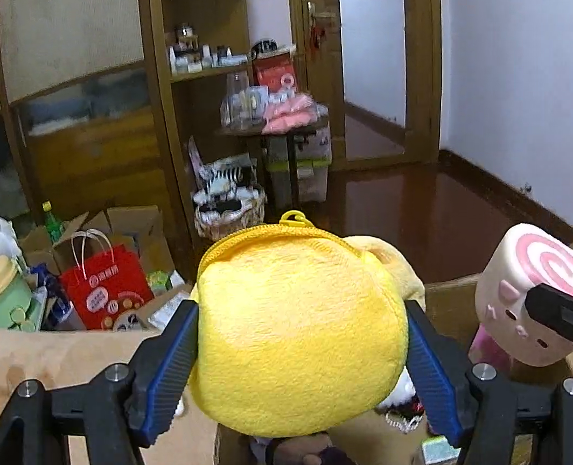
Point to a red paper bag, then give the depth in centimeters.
(104, 293), 81 cm
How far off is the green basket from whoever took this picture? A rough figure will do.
no green basket visible
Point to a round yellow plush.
(282, 352)
